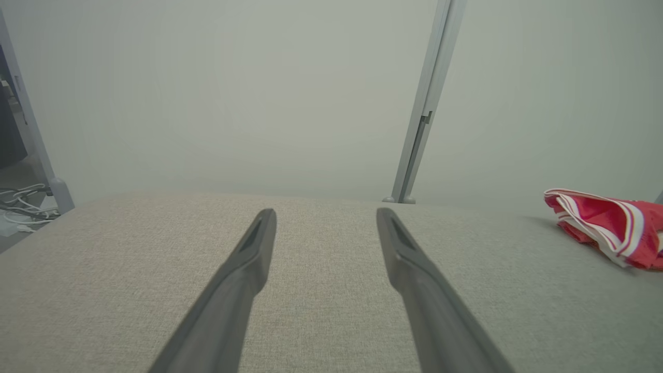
Need the farther of the spot at (x=316, y=261) and the garment seen at (x=611, y=225) from the camera. Reply in plain English.

It would be the garment seen at (x=611, y=225).

Please tell me the depth of the spot at (x=125, y=332) as seen from the camera. [centimeters] No need to be exact. Reply in plain English.

That's 20cm.

For this image, determine the depth of the spot at (x=523, y=356). [centimeters] No need to be exact. Reply in plain English.

21cm.

What distance separates the spot at (x=95, y=305) from the camera? [centimeters] No need to be exact. Reply in plain English.

22cm from the camera.

